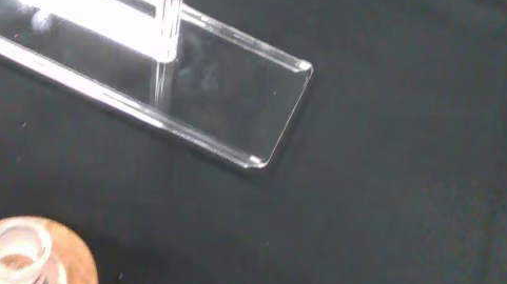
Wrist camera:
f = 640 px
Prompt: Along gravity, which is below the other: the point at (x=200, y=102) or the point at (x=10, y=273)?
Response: The point at (x=200, y=102) is lower.

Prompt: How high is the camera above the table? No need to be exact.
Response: It's 0.38 m up.

